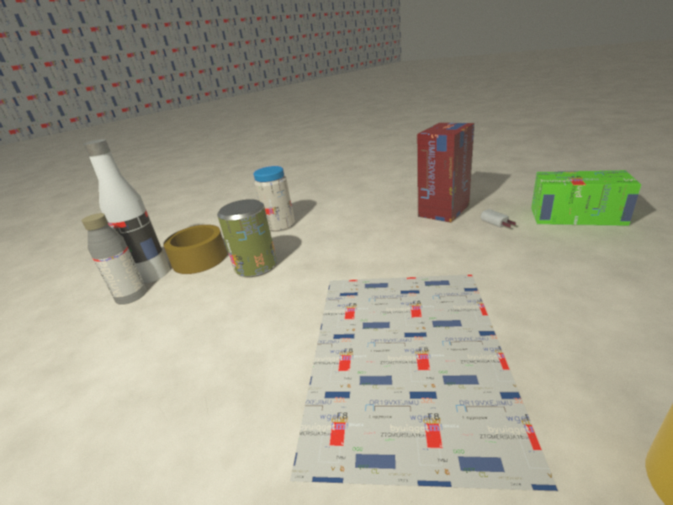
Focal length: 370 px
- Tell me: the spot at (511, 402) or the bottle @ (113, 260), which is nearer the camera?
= spot at (511, 402)
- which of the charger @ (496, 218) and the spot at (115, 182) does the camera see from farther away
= charger @ (496, 218)
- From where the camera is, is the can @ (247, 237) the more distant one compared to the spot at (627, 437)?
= Yes.
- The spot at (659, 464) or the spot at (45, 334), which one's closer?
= spot at (659, 464)
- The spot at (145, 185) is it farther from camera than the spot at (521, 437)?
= Yes.
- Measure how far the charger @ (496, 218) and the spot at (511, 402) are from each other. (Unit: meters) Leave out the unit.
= 0.374
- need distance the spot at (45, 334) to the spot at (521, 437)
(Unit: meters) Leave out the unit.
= 0.619
